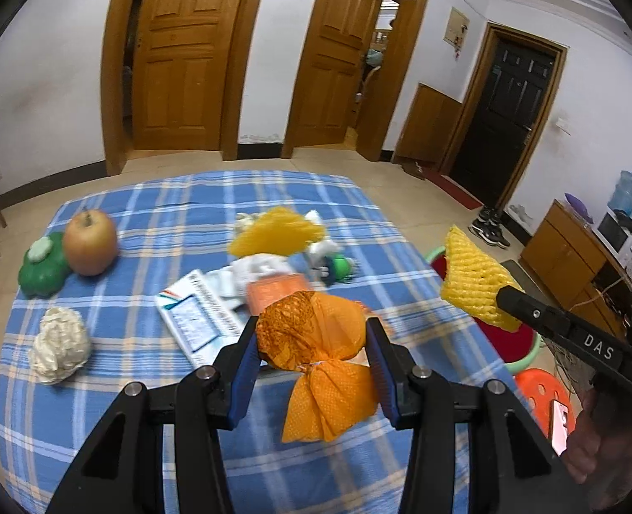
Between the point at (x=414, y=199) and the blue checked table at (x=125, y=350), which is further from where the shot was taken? The point at (x=414, y=199).
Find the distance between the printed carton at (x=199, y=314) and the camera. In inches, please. Approximately 7.3 inches.
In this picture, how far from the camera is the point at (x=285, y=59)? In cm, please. Approximately 135.4 centimeters.
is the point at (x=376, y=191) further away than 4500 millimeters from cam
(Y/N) N.
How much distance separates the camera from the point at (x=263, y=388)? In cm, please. Approximately 17.5 centimeters.
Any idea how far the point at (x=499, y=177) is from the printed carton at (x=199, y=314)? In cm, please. Approximately 286.4 centimeters.
